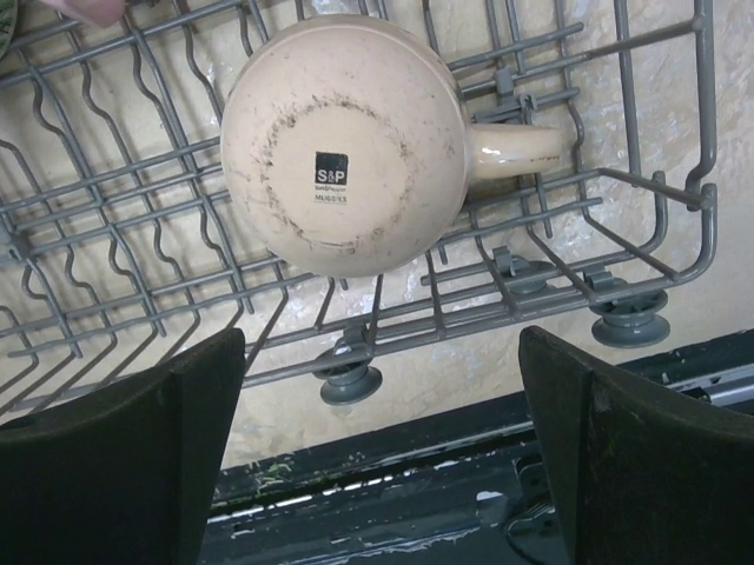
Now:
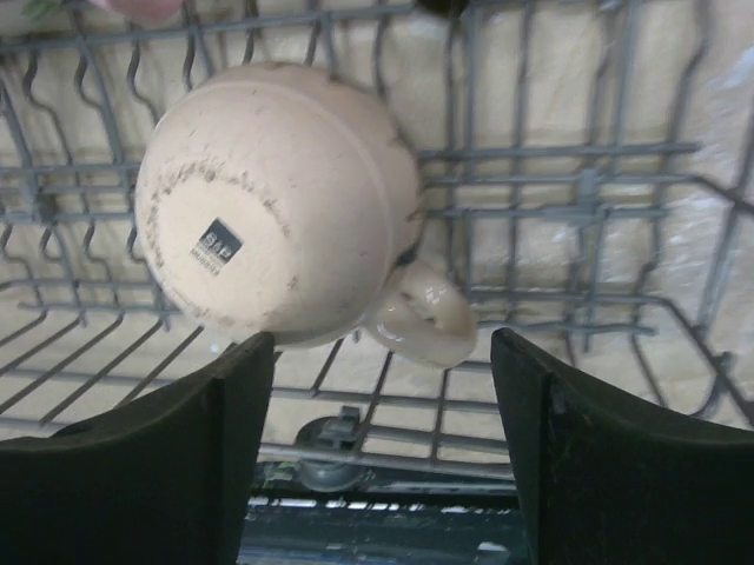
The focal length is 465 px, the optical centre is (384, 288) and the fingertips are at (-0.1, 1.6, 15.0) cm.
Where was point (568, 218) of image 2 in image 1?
[500, 118]
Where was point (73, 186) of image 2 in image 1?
[47, 215]
